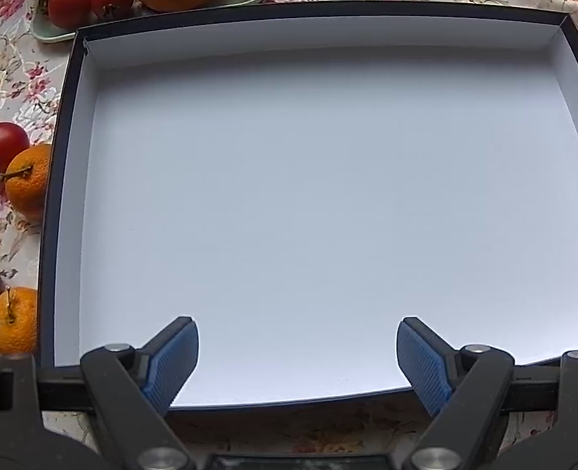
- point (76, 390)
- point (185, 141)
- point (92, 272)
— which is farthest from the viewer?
point (185, 141)

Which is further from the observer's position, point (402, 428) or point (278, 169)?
point (278, 169)

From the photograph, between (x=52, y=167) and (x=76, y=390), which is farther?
(x=52, y=167)

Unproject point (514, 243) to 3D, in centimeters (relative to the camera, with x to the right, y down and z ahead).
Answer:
(12.9, 0.6, 24.7)

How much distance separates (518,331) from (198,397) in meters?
0.173

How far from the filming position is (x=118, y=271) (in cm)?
24.1

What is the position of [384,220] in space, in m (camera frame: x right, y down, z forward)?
(0.052, -0.008, 0.250)

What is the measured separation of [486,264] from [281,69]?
0.559ft

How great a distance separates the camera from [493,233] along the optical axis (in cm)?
24.9

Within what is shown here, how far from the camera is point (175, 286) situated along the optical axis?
238mm

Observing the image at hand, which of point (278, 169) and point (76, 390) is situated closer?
point (76, 390)

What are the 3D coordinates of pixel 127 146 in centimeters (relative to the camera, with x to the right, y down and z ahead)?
(-9.7, -5.2, 26.4)

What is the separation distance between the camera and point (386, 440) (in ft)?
0.717

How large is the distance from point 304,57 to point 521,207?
164 mm

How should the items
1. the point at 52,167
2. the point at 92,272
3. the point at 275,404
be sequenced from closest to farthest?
1. the point at 275,404
2. the point at 52,167
3. the point at 92,272

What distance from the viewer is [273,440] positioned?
219mm

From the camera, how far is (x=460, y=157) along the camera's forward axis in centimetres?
26.3

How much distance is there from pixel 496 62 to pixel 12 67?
0.354m

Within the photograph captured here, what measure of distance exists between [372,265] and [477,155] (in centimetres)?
9.7

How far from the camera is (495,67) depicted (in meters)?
0.284

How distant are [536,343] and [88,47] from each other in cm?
31.9

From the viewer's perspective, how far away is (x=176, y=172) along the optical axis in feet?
0.848

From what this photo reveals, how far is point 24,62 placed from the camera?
11.53 inches
